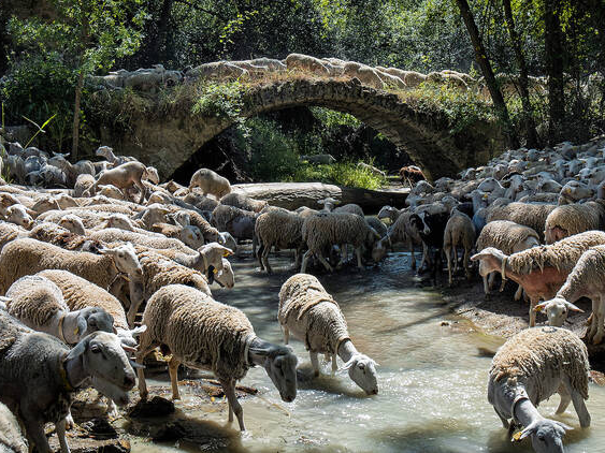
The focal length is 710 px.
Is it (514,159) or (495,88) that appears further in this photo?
(495,88)

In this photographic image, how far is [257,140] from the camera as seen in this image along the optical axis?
27740mm

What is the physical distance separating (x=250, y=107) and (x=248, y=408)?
15492mm

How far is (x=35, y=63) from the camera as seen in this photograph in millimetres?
19180

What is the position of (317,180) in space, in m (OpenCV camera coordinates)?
(0.56, -1.69, 26.42)

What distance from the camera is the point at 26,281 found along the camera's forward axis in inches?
250

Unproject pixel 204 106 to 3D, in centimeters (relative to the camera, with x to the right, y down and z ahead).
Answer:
(-274, -337, 2018)

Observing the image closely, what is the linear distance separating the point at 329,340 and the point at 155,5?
27194 mm

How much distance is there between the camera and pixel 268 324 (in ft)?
30.8

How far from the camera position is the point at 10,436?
387cm

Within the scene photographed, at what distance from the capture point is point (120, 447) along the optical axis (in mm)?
5046

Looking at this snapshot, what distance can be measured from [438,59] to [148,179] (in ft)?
81.0

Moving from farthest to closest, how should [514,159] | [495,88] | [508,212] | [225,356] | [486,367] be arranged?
[495,88] → [514,159] → [508,212] → [486,367] → [225,356]

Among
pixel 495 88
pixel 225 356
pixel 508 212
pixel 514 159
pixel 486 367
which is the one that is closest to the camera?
pixel 225 356

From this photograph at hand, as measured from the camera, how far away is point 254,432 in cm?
586

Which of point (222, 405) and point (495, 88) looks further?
point (495, 88)

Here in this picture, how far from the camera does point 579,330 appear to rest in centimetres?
794

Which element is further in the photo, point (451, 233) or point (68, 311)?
point (451, 233)

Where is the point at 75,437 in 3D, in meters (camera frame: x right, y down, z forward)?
(-1.64, 1.53, 5.23)

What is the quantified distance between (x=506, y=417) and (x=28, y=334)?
352 cm

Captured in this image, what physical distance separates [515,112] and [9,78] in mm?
14137

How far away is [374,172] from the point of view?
3048cm

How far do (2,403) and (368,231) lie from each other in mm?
9199
